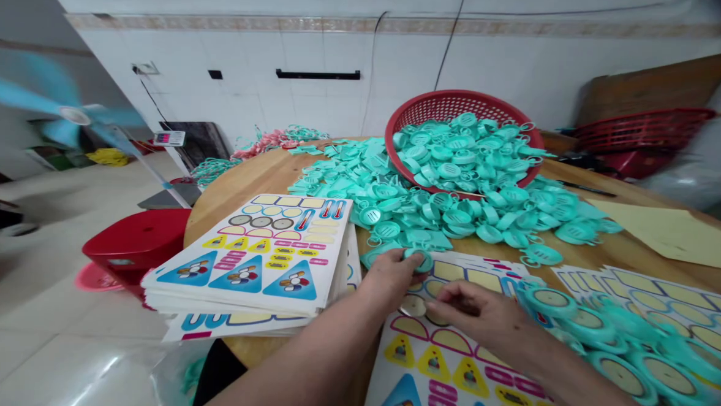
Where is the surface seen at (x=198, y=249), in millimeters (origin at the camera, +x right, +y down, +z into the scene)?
(-233, 89, 261)

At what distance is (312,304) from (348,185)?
372 mm

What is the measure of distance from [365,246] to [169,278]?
27.9 centimetres

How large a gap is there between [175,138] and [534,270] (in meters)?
2.119

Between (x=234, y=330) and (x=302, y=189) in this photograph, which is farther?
(x=302, y=189)

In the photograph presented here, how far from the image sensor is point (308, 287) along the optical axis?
8.81 inches

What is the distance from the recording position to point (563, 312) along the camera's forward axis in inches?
10.00

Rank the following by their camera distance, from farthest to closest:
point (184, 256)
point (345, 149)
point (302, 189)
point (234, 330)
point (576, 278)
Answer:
point (345, 149) → point (302, 189) → point (576, 278) → point (184, 256) → point (234, 330)

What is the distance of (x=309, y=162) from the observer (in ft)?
2.365

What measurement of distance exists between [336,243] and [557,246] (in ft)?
1.463

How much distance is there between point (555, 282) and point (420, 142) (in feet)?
1.386

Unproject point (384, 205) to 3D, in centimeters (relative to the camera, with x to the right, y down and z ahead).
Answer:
(4.8, 0.6, 39.3)

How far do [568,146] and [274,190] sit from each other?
1983 mm

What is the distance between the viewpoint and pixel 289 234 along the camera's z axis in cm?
30.4

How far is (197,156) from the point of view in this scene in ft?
5.142

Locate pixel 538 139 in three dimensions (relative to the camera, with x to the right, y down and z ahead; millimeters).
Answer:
(438, -207, 502)

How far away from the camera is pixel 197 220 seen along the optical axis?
1.268ft

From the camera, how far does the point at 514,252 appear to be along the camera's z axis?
375mm

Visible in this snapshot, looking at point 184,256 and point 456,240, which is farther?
point 456,240

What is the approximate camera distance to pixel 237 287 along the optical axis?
21.6 centimetres

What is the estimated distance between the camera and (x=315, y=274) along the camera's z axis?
24.3cm

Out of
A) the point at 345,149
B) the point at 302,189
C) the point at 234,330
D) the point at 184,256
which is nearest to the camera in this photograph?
the point at 234,330

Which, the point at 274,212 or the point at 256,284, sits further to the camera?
the point at 274,212
